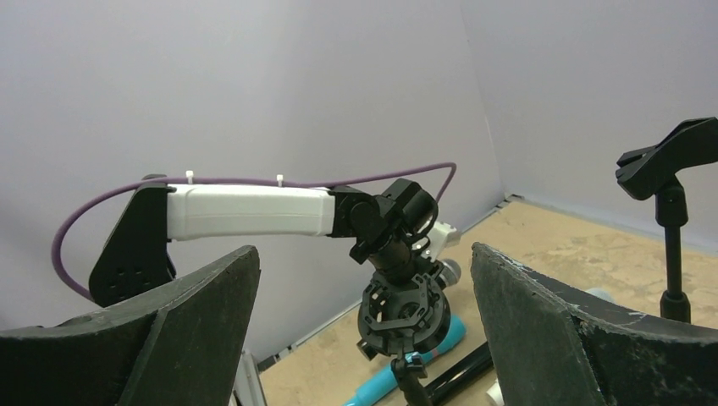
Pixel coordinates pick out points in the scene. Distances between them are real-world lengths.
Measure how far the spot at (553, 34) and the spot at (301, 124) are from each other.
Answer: 485 mm.
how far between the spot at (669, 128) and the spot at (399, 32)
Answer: 502 mm.
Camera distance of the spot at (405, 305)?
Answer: 444 mm.
